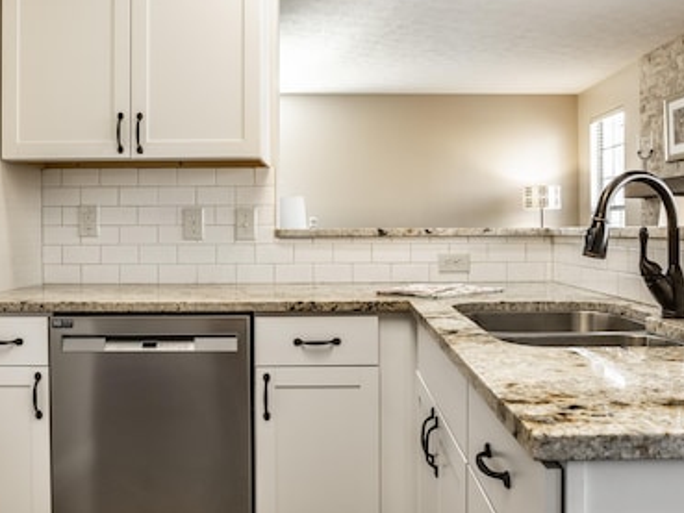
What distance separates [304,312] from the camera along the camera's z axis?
2011 mm

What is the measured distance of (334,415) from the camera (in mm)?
2029

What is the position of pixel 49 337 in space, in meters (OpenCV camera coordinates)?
(-0.84, 0.23, 2.03)

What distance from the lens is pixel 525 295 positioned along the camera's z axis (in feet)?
7.12

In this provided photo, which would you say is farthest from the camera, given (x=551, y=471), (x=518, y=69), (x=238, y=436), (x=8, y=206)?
(x=518, y=69)

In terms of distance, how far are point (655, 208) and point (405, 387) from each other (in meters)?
5.17

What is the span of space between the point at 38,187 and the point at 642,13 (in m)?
4.95

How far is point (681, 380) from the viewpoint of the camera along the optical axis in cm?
91

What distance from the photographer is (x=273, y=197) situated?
2644 mm

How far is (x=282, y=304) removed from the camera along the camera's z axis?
2.00m

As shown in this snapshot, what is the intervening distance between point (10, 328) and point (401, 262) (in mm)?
1354

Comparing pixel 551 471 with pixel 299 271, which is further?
pixel 299 271

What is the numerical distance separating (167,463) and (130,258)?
91 cm

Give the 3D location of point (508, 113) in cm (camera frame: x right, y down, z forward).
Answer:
(213, -182, 870)

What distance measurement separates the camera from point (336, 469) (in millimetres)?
2035

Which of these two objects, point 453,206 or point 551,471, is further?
point 453,206

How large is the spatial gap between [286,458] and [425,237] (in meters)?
1.03

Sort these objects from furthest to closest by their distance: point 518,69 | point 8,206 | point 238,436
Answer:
point 518,69 > point 8,206 > point 238,436

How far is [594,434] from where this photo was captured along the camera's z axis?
26.6 inches

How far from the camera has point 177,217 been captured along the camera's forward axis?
8.63ft

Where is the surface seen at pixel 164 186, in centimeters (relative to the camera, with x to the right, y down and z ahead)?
(-67, -27, 263)

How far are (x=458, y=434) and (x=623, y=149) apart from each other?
7.09 meters
